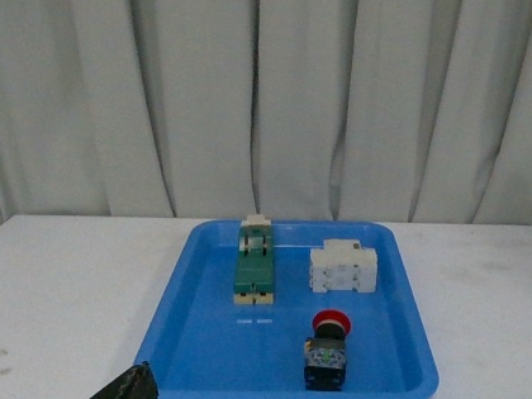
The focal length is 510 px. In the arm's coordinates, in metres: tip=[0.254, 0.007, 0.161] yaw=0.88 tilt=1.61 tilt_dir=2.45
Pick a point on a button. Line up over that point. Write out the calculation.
Button: at (328, 350)
Going straight down, the gripper lands: below the image
Offset right in the image: about 0.018 m
Offset up in the image: about 0.285 m
Image right, in the arm's axes = (cos(yaw), sin(yaw)) = (cos(0.88), sin(0.88)) = (0.637, 0.771)
Image up, in the arm's axes = (-sin(yaw), cos(yaw)) = (-0.771, 0.637)
Move = offset right * image right + offset up * image up = 0.018 * (0.637, 0.771) + 0.285 * (-0.771, 0.637) = (-0.208, 0.195) m
Goal = tip + move = (0.254, 0.007) + (-0.208, 0.195) = (0.046, 0.202) m
Distance to move = sqrt((-0.208)^2 + 0.195^2) = 0.285 m
Already lined up (within 0.02 m)? 0.285 >= 0.02, so no
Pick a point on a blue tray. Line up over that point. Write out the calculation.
Blue tray: at (218, 359)
Going straight down, the gripper lands: below the image
Offset right in the image: about -0.086 m
Offset up in the image: about 0.310 m
Image right, in the arm's axes = (cos(yaw), sin(yaw)) = (cos(0.88), sin(0.88)) = (0.637, 0.771)
Image up, in the arm's axes = (-sin(yaw), cos(yaw)) = (-0.771, 0.637)
Move = offset right * image right + offset up * image up = -0.086 * (0.637, 0.771) + 0.310 * (-0.771, 0.637) = (-0.294, 0.131) m
Goal = tip + move = (0.254, 0.007) + (-0.294, 0.131) = (-0.040, 0.138) m
Distance to move = sqrt((-0.294)^2 + 0.131^2) = 0.322 m
Already lined up (within 0.02 m)? 0.322 >= 0.02, so no
